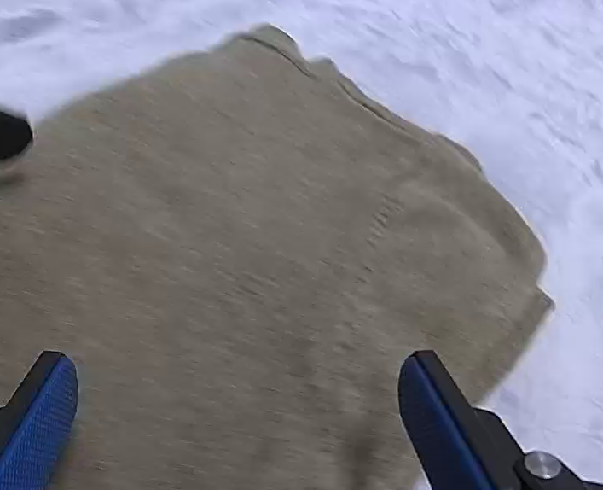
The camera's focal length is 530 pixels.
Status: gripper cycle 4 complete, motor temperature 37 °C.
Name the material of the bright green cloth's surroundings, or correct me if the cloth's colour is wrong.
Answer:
The cloth is brownish-tan, not bright green.
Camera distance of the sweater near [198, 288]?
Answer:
0.167 m
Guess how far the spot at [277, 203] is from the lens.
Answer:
0.206 m
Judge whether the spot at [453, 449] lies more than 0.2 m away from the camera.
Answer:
No
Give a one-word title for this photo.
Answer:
Fabric
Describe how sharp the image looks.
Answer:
The image is soft, with visible motion blur.
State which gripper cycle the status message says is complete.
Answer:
The status message says gripper cycle 4 is complete.
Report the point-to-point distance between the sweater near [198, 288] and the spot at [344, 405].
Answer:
0.059 m
